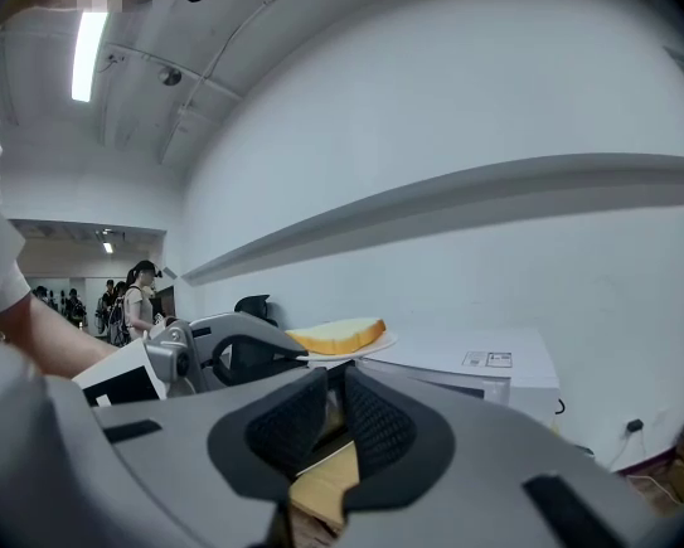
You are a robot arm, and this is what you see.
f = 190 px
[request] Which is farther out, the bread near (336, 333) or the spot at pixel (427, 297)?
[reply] The spot at pixel (427, 297)
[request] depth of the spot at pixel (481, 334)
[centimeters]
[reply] Approx. 44.3 centimeters
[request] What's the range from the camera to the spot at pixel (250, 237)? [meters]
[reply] Approx. 1.133 meters
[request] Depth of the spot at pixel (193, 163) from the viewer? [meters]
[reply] Approx. 2.081 meters
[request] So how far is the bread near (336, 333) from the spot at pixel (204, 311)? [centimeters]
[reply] Approx. 247.3 centimeters
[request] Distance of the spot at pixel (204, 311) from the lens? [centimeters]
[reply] Approx. 200.4 centimeters
